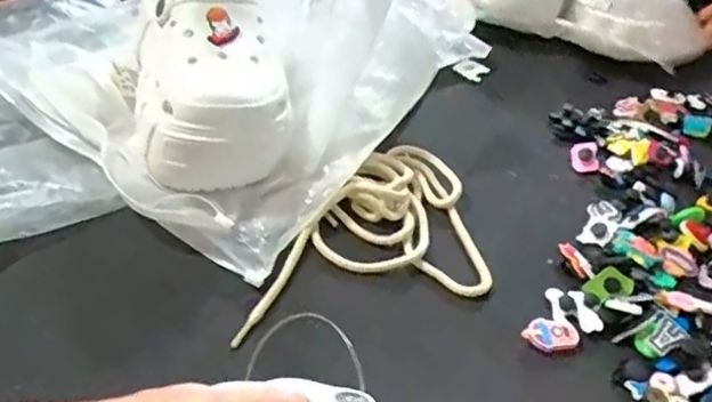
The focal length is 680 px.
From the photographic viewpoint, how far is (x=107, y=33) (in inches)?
24.61

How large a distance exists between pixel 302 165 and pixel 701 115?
39.0cm

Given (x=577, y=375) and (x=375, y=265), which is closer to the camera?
(x=577, y=375)

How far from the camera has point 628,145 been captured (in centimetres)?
58.3

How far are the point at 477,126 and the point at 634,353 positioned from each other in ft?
0.831

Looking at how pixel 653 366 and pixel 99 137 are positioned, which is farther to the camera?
pixel 99 137

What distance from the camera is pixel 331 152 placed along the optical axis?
20.18 inches

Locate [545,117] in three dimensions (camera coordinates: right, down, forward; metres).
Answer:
(0.174, -0.077, 0.624)

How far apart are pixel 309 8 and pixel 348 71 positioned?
0.096 meters

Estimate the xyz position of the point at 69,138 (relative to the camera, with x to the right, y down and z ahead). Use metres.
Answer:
(-0.216, -0.047, 0.511)

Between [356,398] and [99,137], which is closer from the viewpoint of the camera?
[356,398]

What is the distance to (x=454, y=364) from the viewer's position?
423mm

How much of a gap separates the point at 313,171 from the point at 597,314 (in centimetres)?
22.2

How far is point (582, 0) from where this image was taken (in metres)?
0.709

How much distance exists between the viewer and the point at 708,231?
0.502 meters

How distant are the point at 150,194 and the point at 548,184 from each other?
1.023ft

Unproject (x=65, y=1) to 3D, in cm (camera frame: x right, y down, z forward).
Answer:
(-26.5, -18.2, 62.1)

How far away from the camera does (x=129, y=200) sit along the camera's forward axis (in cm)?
45.9

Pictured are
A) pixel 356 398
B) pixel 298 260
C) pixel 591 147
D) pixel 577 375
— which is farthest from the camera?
pixel 591 147

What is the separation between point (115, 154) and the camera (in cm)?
49.5

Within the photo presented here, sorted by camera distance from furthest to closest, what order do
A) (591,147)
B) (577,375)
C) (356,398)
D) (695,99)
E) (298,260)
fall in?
1. (695,99)
2. (591,147)
3. (298,260)
4. (577,375)
5. (356,398)

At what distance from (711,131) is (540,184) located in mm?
189

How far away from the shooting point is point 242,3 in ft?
1.631
